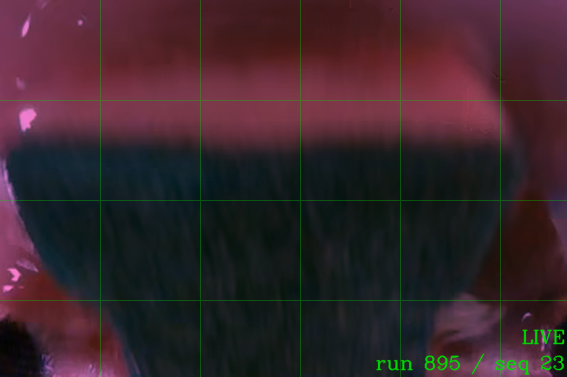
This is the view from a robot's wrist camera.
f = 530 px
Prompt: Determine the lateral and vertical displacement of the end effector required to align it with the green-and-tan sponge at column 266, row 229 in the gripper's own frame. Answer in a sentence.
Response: The gripper is lined up with the green-and-tan sponge at column 266, row 229 once it moves 0.4 cm to the left and 3.3 cm up.

